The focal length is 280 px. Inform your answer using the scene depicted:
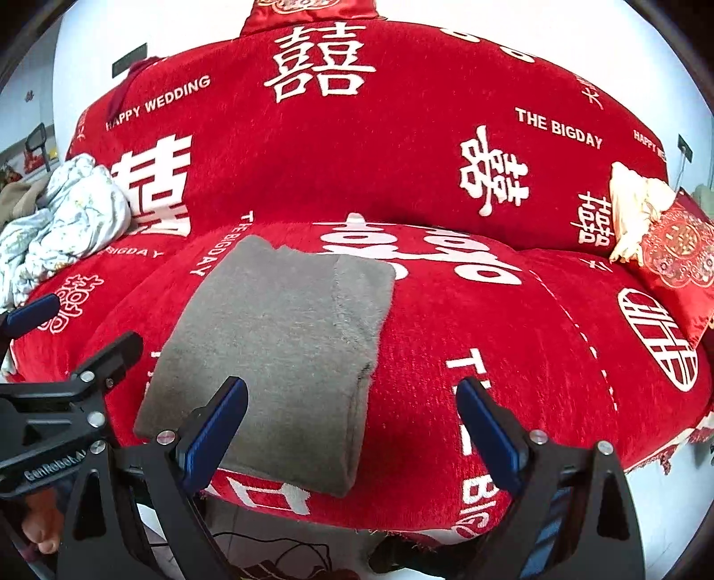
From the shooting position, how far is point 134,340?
11.1cm

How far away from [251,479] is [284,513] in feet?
0.21

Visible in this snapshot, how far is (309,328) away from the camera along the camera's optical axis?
230 mm

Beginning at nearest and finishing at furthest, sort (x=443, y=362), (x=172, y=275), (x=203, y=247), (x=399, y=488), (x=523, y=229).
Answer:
(x=399, y=488)
(x=443, y=362)
(x=172, y=275)
(x=203, y=247)
(x=523, y=229)

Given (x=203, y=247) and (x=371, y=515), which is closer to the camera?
(x=371, y=515)

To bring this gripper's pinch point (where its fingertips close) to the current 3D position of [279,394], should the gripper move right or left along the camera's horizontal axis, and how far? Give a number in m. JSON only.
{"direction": "left", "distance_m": 0.054}

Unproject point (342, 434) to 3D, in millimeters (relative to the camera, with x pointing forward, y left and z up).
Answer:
(174, 6, -90)

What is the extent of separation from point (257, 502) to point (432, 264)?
398 millimetres

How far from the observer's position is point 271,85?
18.43 inches

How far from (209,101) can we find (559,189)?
91.1 centimetres

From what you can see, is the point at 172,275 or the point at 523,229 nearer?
the point at 172,275

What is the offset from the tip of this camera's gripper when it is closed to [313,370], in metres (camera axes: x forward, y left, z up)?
(0.073, 0.029, -0.014)

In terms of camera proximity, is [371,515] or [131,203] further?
[131,203]

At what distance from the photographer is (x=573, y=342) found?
10.73 inches

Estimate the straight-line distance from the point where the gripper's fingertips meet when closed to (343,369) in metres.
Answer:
0.07

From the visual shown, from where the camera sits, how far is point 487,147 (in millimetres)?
482

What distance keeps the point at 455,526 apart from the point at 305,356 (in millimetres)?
246

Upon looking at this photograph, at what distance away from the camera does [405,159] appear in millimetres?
496

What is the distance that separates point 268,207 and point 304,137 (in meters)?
0.18

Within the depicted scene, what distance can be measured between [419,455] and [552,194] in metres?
0.66

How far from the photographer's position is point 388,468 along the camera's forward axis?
19.7cm

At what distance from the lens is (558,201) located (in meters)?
0.49

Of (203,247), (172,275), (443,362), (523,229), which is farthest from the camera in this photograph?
(523,229)

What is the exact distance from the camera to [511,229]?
54.2 centimetres

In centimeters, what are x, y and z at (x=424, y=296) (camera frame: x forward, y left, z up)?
(33.6, -9.3, 1.0)

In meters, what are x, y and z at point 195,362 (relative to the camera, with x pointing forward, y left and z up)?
(0.203, 0.132, -0.050)

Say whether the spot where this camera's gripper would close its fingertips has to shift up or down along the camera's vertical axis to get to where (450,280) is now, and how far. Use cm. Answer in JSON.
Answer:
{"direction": "up", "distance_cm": 7.0}
